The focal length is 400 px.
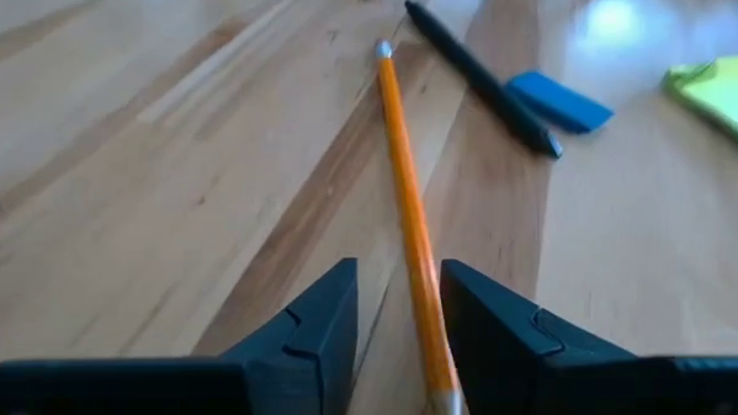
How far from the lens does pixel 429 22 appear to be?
228mm

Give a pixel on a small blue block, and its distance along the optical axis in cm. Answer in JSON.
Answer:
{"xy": [561, 104], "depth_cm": 17.9}

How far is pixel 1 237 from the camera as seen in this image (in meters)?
0.132

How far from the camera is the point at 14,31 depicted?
220 mm

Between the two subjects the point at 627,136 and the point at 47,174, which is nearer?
the point at 47,174

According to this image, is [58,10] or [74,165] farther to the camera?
[58,10]

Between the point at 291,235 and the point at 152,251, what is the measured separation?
0.045 meters

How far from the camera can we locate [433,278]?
4.89 inches

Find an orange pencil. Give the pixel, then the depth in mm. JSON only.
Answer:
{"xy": [412, 218], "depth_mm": 138}

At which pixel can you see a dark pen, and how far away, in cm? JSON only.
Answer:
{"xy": [477, 75], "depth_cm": 19.5}

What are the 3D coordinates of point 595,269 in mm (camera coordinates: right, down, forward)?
(74, 20, 131)

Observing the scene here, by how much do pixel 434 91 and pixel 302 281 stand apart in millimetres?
117

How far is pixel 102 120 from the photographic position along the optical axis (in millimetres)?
173

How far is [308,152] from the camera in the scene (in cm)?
16.3

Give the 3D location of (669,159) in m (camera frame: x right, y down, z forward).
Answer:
(0.126, -0.020, 0.166)

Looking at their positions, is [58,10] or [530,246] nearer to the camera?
[530,246]

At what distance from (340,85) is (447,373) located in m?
0.141

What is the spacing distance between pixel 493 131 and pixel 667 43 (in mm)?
145

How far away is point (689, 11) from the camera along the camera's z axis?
260mm

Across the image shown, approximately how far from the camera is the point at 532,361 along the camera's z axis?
6.1 centimetres
